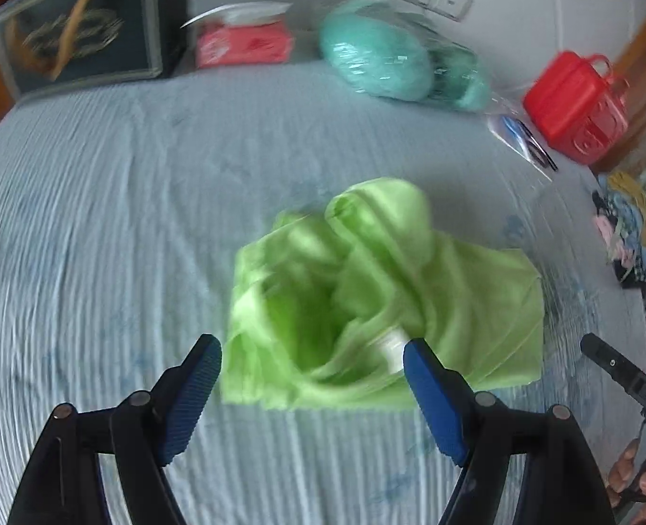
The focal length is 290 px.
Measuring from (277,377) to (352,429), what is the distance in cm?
7.3

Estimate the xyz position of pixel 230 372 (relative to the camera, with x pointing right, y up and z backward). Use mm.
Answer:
(-56, -68, -165)

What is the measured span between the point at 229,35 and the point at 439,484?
0.51 meters

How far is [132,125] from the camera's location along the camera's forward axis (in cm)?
23.3

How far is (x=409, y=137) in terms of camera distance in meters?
0.32

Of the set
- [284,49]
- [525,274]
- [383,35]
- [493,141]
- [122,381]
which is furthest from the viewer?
[493,141]

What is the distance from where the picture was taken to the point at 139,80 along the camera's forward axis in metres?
0.26

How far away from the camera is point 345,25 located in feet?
0.94

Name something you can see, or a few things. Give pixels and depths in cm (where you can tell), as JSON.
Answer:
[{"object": "dark gift bag", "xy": [87, 32]}, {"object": "blue striped bedsheet", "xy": [120, 226], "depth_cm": 19.3}, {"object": "bed", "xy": [96, 226], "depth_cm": 18.7}, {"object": "lime-green thin cloth garment", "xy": [377, 303]}, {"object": "red plastic case", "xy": [571, 105]}, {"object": "red tissue pack", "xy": [242, 43], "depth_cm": 27.4}]

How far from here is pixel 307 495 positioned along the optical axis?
15.4cm

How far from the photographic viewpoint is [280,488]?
15.2cm

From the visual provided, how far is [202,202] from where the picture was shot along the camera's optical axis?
221 millimetres

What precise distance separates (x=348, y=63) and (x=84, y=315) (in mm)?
379

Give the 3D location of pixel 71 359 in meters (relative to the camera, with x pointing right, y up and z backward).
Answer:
(-0.182, -0.071, -0.144)

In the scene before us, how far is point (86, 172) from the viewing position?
20.1cm

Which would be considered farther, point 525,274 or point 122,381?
point 525,274

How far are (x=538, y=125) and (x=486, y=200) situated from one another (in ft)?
1.33

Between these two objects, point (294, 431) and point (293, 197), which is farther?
point (293, 197)
